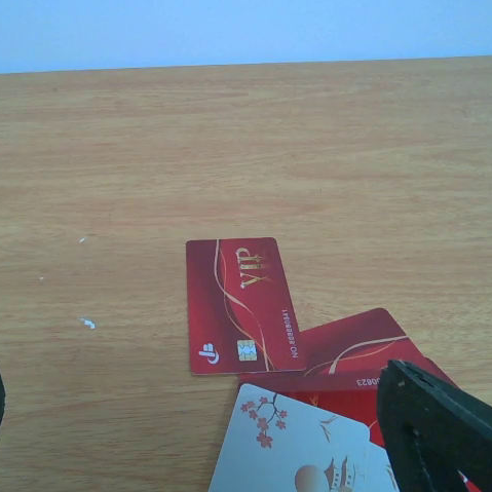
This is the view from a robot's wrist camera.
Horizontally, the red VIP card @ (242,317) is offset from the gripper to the right.
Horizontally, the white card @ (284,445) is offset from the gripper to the right.
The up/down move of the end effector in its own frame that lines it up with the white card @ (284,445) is 71 millimetres down.
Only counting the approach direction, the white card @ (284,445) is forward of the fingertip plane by 38 millimetres.
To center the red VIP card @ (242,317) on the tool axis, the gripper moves 26 millimetres to the right and 51 millimetres down.
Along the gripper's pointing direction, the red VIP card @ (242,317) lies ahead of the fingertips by 96 millimetres.
